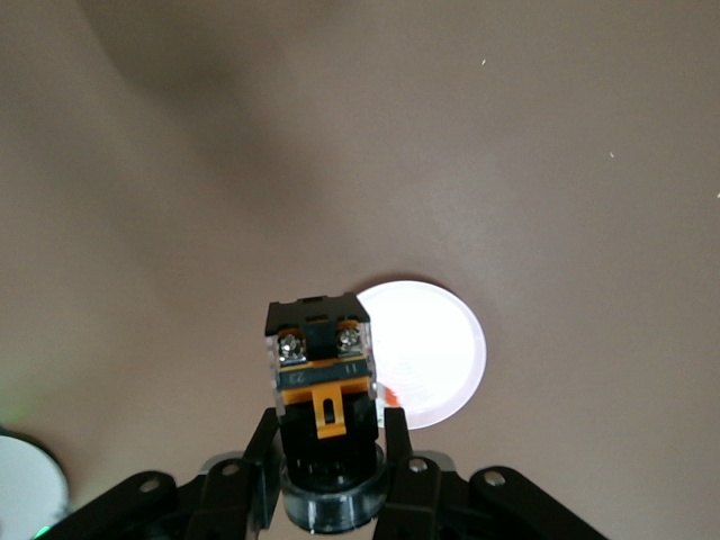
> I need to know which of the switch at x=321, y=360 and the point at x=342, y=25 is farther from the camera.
That's the point at x=342, y=25.
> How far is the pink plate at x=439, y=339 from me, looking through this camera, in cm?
Roughly 50.6cm from the viewpoint.
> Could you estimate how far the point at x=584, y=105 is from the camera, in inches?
Its depth is about 17.6in.
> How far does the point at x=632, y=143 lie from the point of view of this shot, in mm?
455mm, roughly.
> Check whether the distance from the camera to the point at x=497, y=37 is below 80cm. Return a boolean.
true
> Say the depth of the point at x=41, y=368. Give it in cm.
Roughly 51.8cm.
